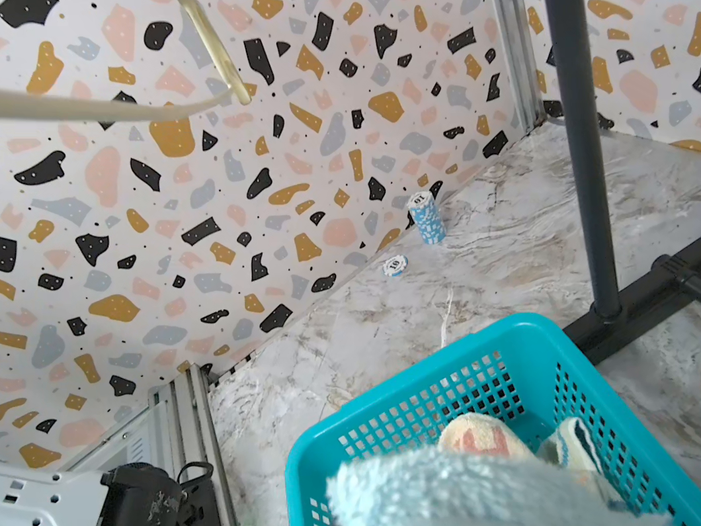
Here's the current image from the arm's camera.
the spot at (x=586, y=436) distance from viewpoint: 13 in
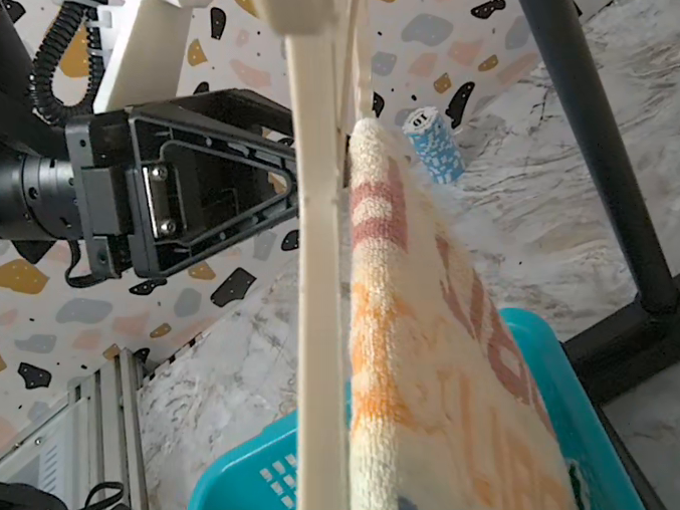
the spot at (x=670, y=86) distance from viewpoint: 24 in
